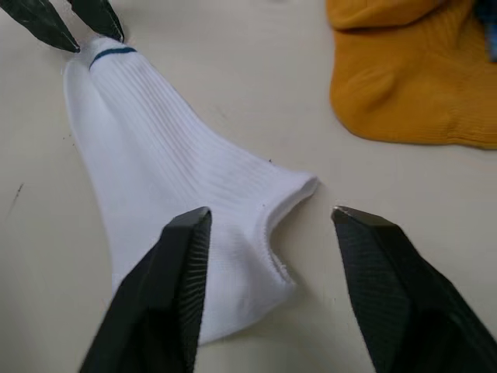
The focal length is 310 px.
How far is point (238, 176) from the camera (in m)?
0.158
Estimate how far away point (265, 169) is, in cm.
15.1
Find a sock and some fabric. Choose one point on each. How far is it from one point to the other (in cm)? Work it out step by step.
Sock: at (158, 165), depth ≈ 16.0 cm
Fabric: at (415, 79), depth ≈ 14.6 cm
Offset across the image ≈ 13.5 cm
Depth offset = 16.0 - 14.6 = 1.4 cm
Distance = √(offset across the image² + depth offset²) = √(13.5² + 1.4²) = 13.6 cm
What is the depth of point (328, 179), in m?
0.138
